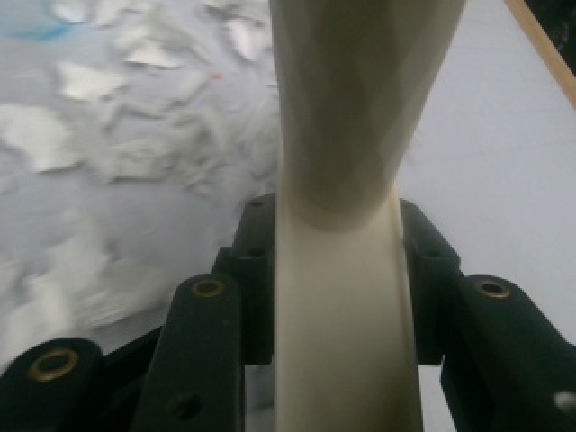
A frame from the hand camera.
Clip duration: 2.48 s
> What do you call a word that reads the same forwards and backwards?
A palindrome
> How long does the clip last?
2.48 s
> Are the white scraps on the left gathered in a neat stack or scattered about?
The white scraps are scattered about loosely.
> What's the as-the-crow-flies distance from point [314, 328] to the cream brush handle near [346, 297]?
approx 0.9 centimeters
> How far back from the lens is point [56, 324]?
The camera is 11.8 centimeters from point [56, 324].
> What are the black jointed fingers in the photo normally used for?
Grasping and holding things
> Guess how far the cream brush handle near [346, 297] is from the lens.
Somewhere near 7.9 centimeters.
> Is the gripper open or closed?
Closed on a cream object
